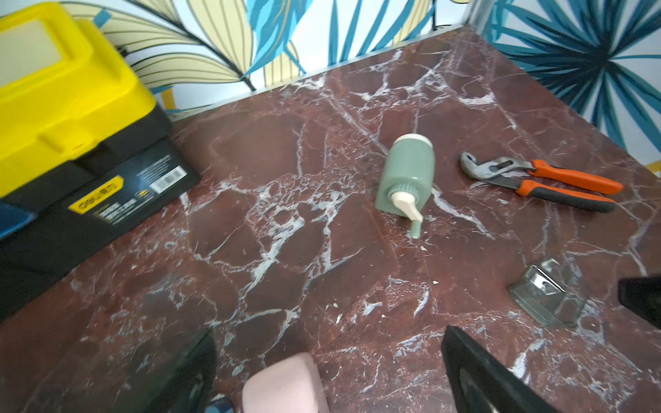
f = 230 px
<question>is the camera less than 40 cm away from the pale pink sharpener at [282, 382]</question>
<answer>Yes.</answer>
<question>How far away from the viewer does the spot at pixel [457, 310] sit? Roughly is fine.</question>
<answer>27 cm.</answer>
<question>How far do you reckon the pale pink sharpener at [282, 382] is from the spot at pixel [421, 284]? Roughly is fine.</question>
<answer>18 cm.</answer>
<question>Now find how far the spot at pixel [369, 225] is from the spot at pixel [467, 256]. Roughly is fine.</question>
<answer>13 cm.</answer>
<question>Do you think the spot at pixel [249, 389] or the spot at pixel [369, 225] is closer to the camera?</question>
<answer>The spot at pixel [249, 389].</answer>
<question>Is the spot at pixel [421, 284] less than 60 cm out from the lens?</question>
<answer>Yes.</answer>
